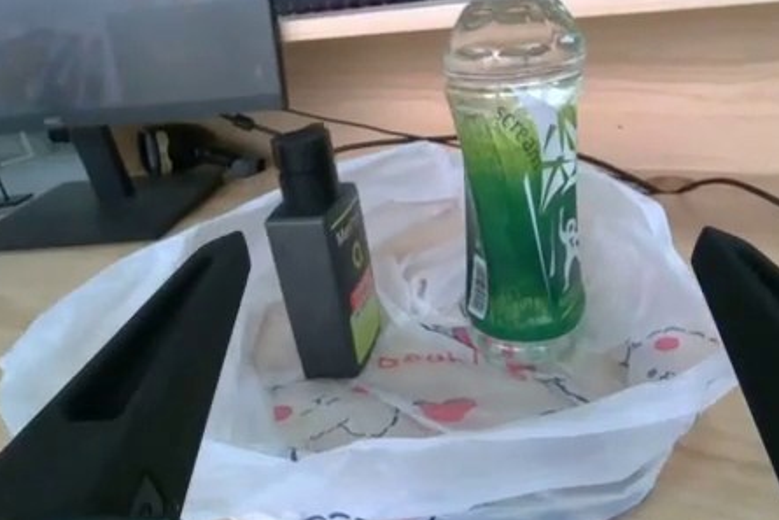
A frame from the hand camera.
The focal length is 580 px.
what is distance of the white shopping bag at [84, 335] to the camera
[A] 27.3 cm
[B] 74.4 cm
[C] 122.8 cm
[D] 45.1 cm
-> A
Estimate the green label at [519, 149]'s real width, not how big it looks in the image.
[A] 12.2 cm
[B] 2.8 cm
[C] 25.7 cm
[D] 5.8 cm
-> D
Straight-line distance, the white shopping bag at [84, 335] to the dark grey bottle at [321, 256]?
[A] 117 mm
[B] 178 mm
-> A
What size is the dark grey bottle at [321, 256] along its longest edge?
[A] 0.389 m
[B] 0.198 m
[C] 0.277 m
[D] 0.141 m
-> D
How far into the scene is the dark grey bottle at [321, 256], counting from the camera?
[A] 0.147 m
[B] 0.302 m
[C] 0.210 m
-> B
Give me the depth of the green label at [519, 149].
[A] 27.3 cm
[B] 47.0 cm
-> A
